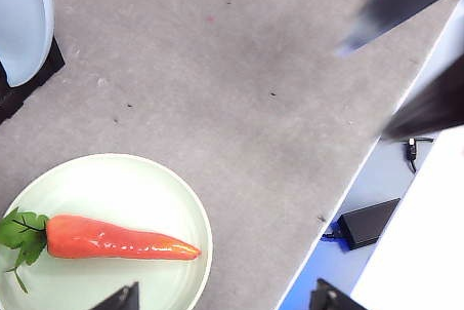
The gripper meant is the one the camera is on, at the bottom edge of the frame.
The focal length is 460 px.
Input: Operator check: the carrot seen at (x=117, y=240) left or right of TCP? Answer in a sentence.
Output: The carrot seen at (x=117, y=240) is positioned to the gripper's left.
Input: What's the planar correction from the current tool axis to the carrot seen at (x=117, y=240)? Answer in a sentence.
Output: The in-plane displacement from the gripper axis to the carrot seen at (x=117, y=240) amounts to 0.100 meters left and 0.110 meters down.
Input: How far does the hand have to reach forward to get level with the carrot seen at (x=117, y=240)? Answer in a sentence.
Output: The carrot seen at (x=117, y=240) lies ahead of the gripper tips, along the gripper axis, by 0.271 meters.
